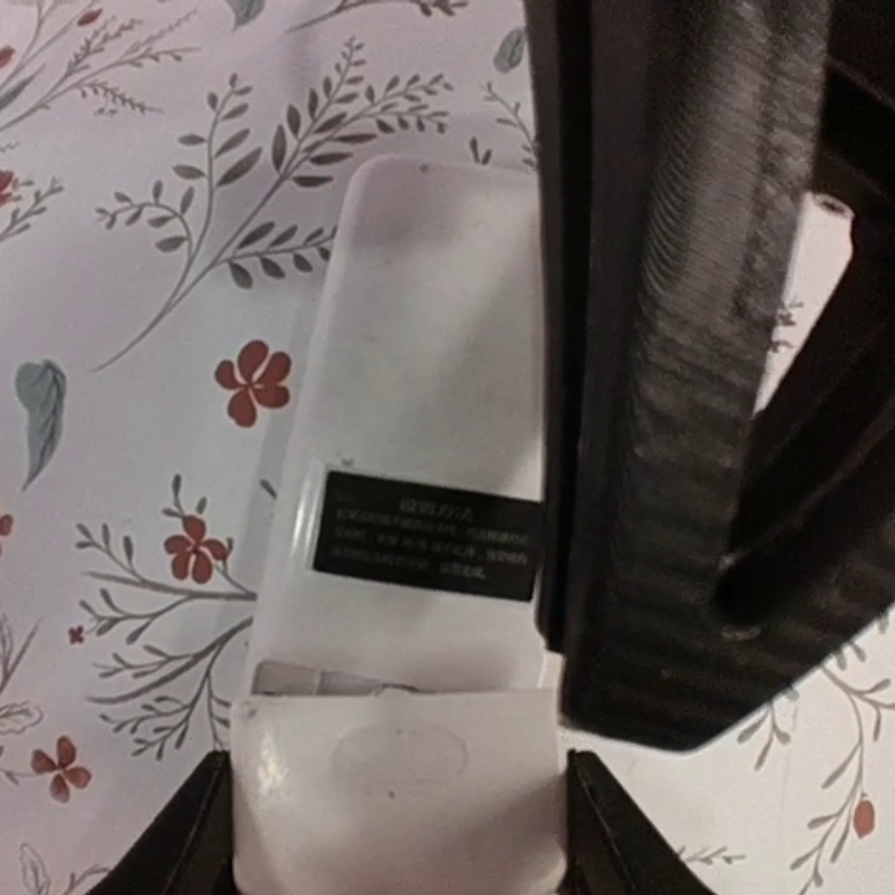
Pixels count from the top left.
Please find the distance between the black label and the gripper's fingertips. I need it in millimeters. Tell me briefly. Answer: The gap is 42 millimetres.
